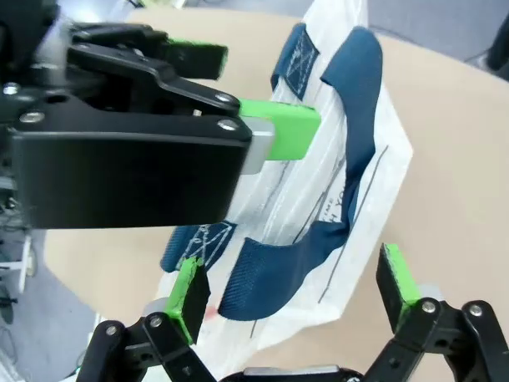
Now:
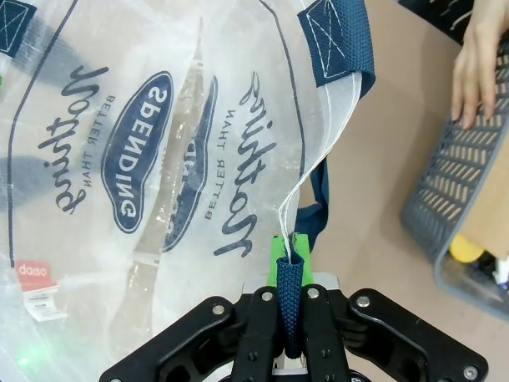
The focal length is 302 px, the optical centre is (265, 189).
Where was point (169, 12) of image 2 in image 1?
hidden
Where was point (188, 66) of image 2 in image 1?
hidden
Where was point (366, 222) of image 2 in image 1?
[424, 249]
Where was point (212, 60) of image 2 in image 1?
hidden
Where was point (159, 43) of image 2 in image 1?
hidden
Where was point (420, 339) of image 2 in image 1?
on the gripper
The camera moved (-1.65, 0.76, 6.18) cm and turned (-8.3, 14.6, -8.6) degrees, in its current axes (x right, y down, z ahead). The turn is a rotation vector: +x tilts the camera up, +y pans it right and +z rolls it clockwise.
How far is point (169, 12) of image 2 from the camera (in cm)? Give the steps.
In image 1: hidden, so can't triangulate
Estimated depth ≈ 21.8 cm
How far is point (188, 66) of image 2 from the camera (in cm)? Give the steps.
In image 1: hidden, so can't triangulate
Estimated depth ≈ 22.9 cm
